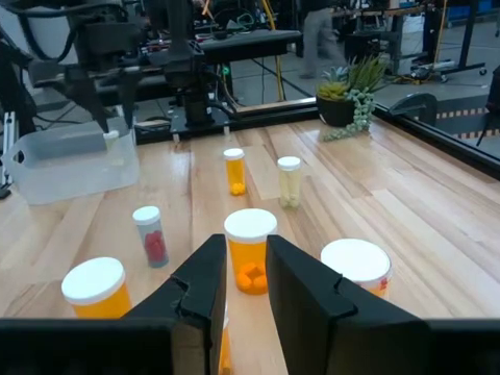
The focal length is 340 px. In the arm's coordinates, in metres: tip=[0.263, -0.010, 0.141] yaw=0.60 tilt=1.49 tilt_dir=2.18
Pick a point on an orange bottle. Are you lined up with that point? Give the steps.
Orange bottle: at (251, 248)
Spot straight below the gripper: below the image
Offset right in the image ≈ 0.008 m
Offset up in the image ≈ 0.140 m
Image right, in the arm's axes = (cos(yaw), sin(yaw)) = (cos(0.60), sin(0.60)) = (0.825, 0.565)
Image up, in the arm's axes = (-sin(yaw), cos(yaw)) = (-0.565, 0.825)
Move = offset right × image right + offset up × image up = 0.008 × (0.825, 0.565) + 0.140 × (-0.565, 0.825) = (-0.073, 0.120) m
Goal = tip + move = (0.263, -0.010) + (-0.073, 0.120) = (0.190, 0.110) m
Length of the move = √((-0.073)² + 0.120²) = 0.140 m
Lined up (within 0.02 m)? 0.140 ≥ 0.02, so no
